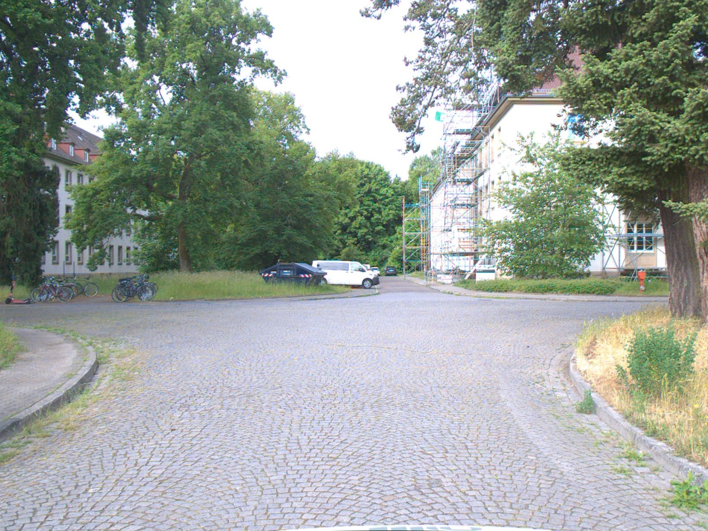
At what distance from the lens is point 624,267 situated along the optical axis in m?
46.4

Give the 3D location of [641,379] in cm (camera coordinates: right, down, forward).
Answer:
(306, 116, 747)

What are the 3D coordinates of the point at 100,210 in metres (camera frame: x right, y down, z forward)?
(-18.09, -3.75, 51.91)

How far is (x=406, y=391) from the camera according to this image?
28.7ft

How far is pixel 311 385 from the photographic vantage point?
941 cm

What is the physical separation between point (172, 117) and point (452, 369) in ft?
155

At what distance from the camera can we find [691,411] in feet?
21.6

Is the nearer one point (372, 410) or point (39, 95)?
point (372, 410)

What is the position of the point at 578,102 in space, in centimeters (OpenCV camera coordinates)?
(384, -266, 1206)

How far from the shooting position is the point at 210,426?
23.5 ft

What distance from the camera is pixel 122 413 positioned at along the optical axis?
8136 mm

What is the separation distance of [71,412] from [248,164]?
49.6 metres

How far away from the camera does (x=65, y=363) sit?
1179 cm

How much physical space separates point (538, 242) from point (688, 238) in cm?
2850

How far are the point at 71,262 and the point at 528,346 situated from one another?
225ft

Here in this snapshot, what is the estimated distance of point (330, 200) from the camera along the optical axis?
71006mm

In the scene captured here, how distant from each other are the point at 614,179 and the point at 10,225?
3368cm

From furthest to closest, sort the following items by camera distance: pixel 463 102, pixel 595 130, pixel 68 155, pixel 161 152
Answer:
1. pixel 68 155
2. pixel 161 152
3. pixel 595 130
4. pixel 463 102

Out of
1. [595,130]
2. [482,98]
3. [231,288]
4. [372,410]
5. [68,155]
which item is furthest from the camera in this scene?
[68,155]

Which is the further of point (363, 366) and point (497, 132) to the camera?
point (497, 132)

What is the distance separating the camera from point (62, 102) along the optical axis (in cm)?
2832

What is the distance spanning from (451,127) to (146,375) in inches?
2066
